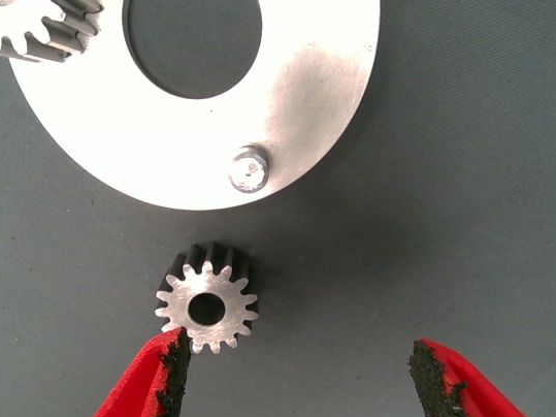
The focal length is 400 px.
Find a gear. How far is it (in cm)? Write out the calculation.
Pixel: (200, 294)
Opposite edges: (169, 270), (250, 326)
Span in the image = √((250 − 169)² + (326 − 270)²) = 98 px
Physical span ≈ 4.0 cm
Depth = focal length × physical span / span in the image = 400 × 4.0 / 98 = 16.3 cm
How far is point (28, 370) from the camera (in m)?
0.19
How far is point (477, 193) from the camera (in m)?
0.17
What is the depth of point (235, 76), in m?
0.15
